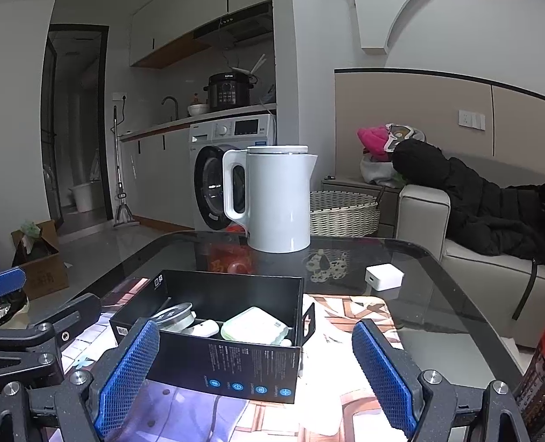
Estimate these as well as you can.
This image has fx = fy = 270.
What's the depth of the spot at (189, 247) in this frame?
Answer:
61.4 centimetres
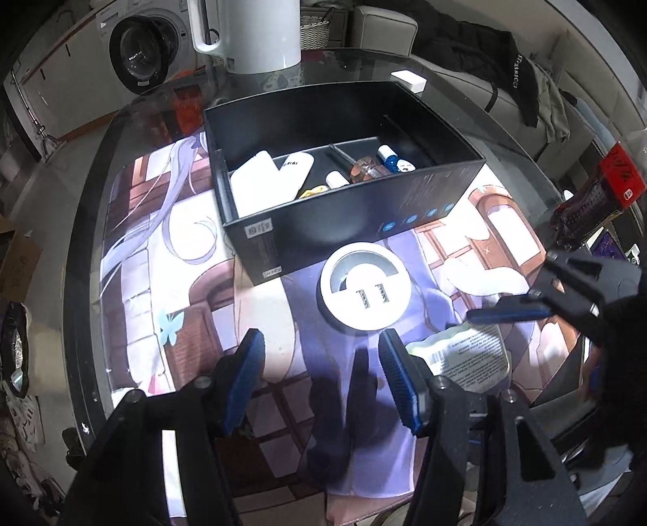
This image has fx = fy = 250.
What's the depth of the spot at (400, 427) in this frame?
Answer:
13.3 centimetres
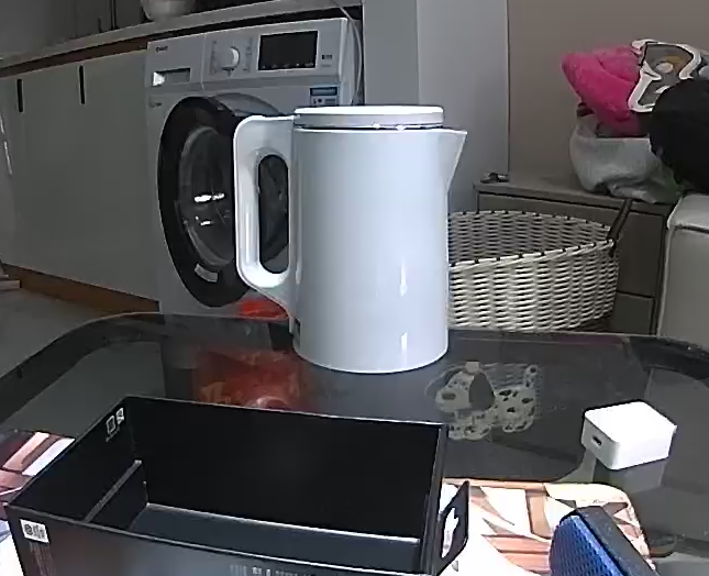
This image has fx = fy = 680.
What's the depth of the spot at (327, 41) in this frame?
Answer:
132.6 centimetres
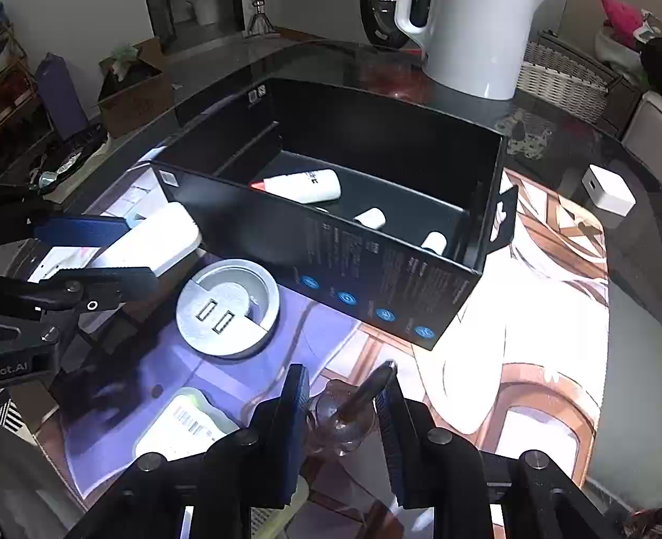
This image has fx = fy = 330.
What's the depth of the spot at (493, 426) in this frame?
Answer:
14.0 centimetres
